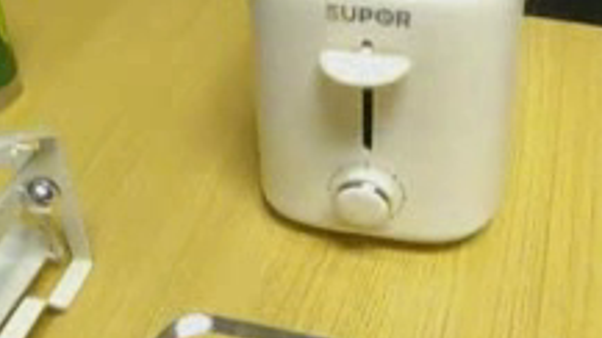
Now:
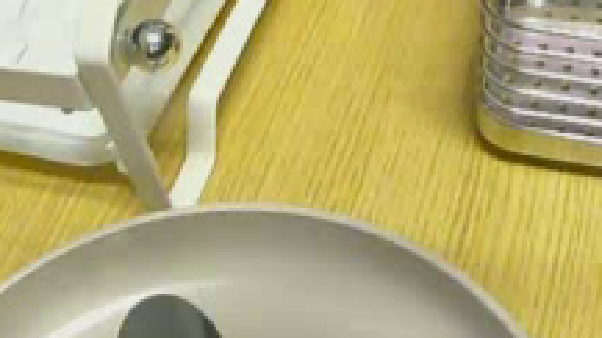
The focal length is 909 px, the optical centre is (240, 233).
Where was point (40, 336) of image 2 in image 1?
out of view
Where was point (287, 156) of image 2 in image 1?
out of view
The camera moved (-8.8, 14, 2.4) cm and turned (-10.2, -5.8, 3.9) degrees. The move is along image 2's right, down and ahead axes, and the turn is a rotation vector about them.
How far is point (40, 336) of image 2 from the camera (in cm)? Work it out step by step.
Match in image 1: out of view, so can't triangulate
Depth ≈ 28.8 cm
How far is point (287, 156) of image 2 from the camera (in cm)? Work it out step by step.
Match in image 1: out of view, so can't triangulate
Depth ≈ 32.1 cm
